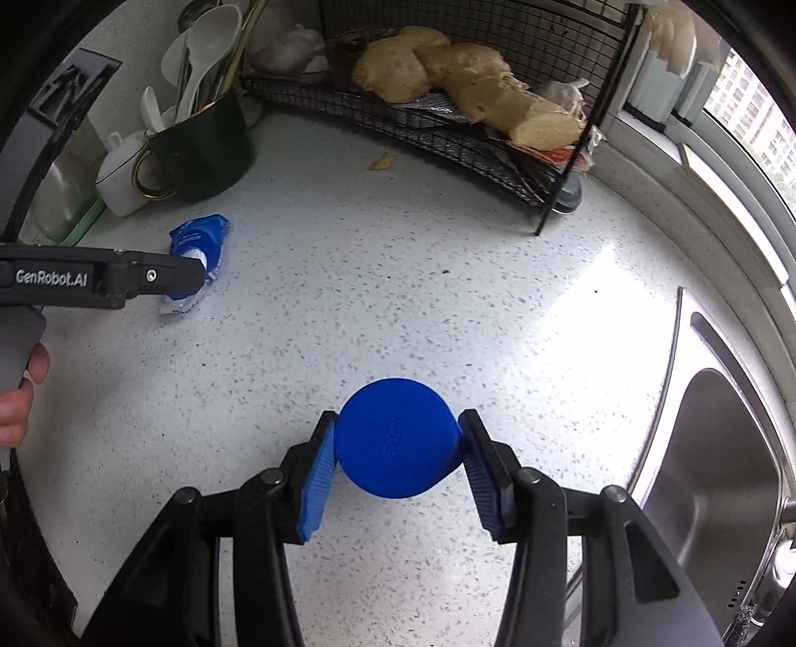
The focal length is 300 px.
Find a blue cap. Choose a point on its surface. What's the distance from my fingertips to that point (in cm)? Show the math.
Where the fingertips would meet: pixel (403, 418), depth ≈ 12.9 cm
Blue cap: pixel (396, 443), depth ≈ 9.9 cm
Forward = object depth - fingertip depth = 9.9 - 12.9 = -3.0 cm
Right of the fingertips ≈ -0.3 cm
Down from the fingertips ≈ 0.1 cm
Distance = √(forward² + right² + down²) = √((-3.0)² + (-0.3)² + 0.1²) = 3.0 cm
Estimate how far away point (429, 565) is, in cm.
12.4
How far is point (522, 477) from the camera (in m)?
0.07
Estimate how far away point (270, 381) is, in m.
0.16
